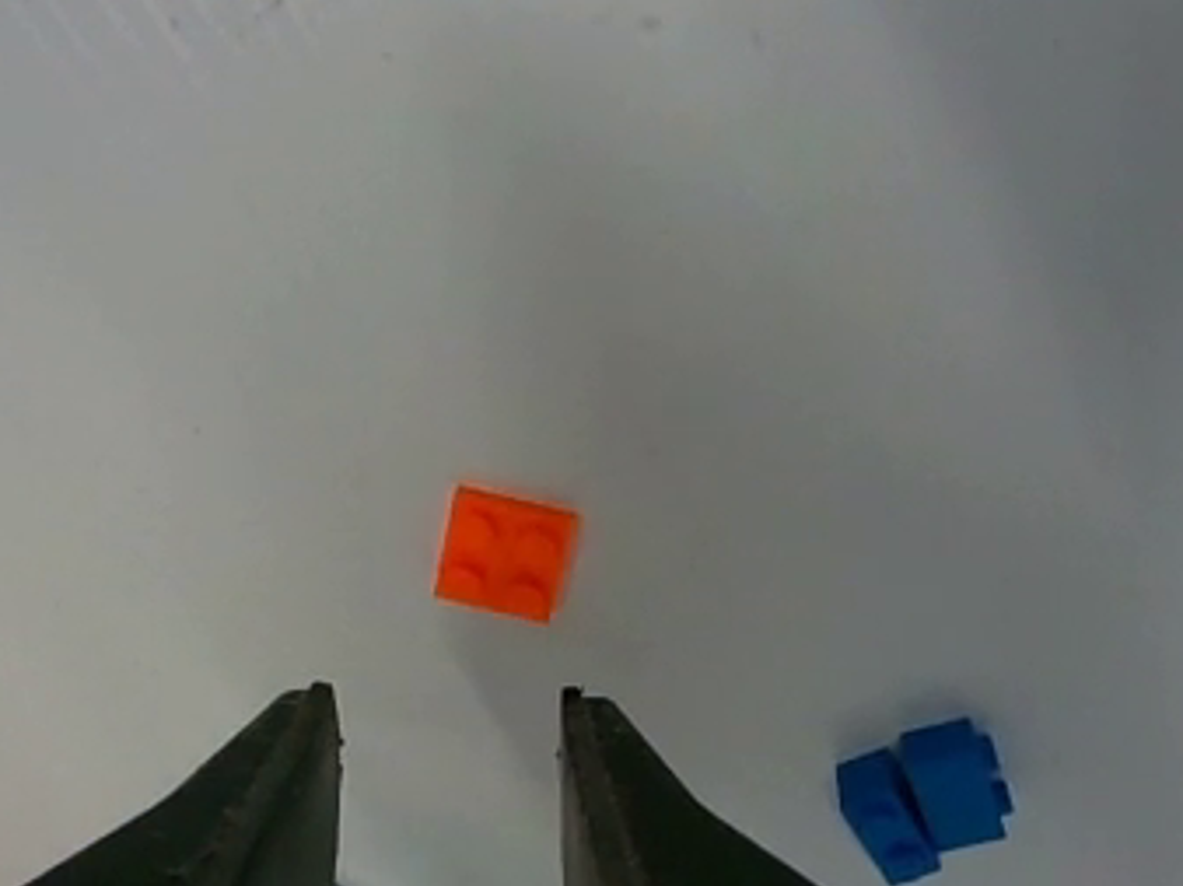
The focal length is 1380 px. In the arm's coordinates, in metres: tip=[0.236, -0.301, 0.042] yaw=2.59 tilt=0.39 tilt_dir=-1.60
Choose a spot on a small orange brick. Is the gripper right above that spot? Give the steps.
Small orange brick: at (505, 558)
Where the gripper would land: (504, 569)
Gap right in the picture ~ -0.001 m
Gap up in the picture ~ 0.001 m
Picture right, in the arm's axes = (cos(yaw), sin(yaw)) = (cos(2.59), sin(2.59)) = (-0.852, 0.524)
Picture up, in the arm's axes = (-sin(yaw), cos(yaw)) = (-0.524, -0.852)
Move = gap right * picture right + gap up * picture up = -0.001 * (-0.852, 0.524) + 0.001 * (-0.524, -0.852) = (0.000, -0.001) m
Target = tip + move = (0.236, -0.301) + (0.000, -0.001) = (0.236, -0.302) m
Length of the move = sqrt(0.000**2 + (-0.001)**2) = 0.001 m
Lined up (within 0.02 m)? 0.001 < 0.02, so yes
